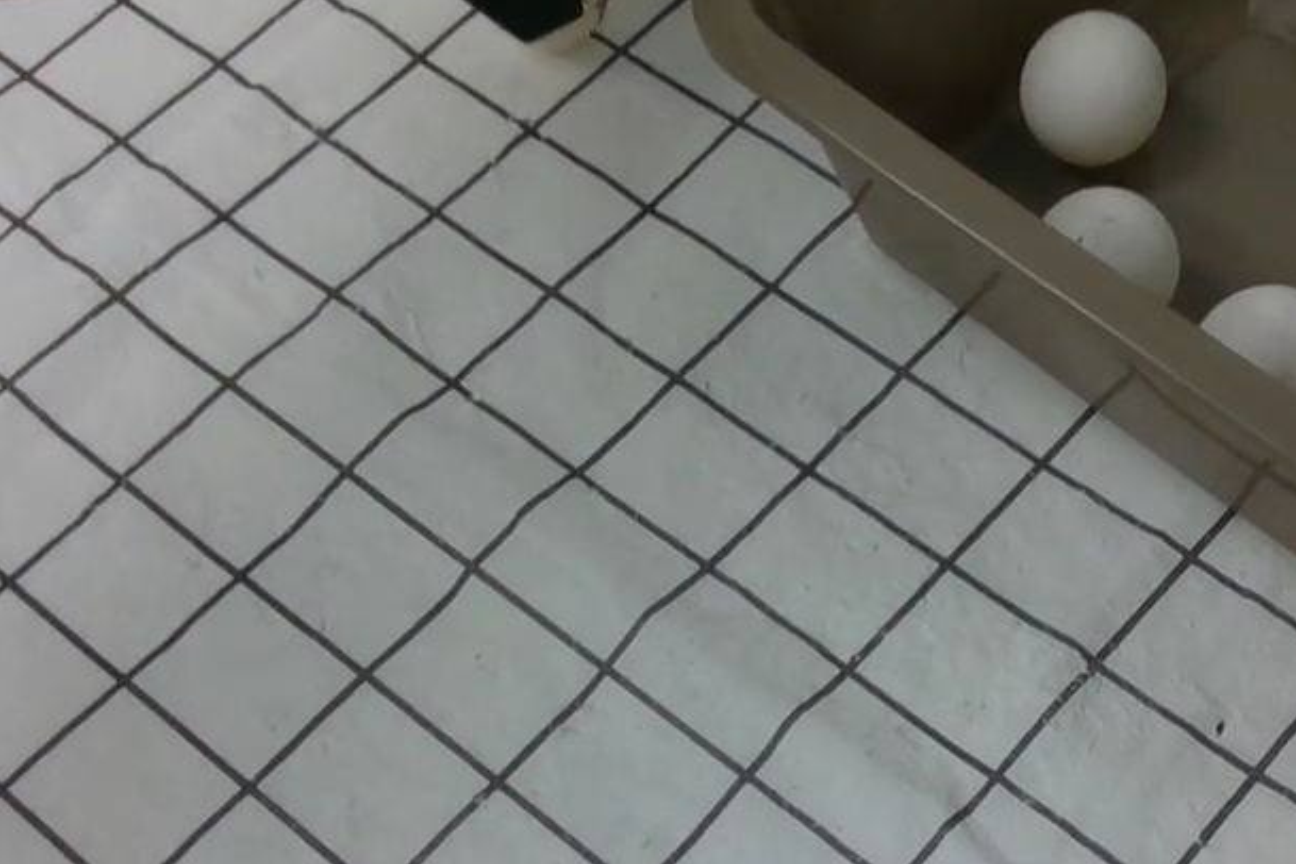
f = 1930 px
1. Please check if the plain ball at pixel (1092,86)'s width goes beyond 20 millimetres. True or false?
true
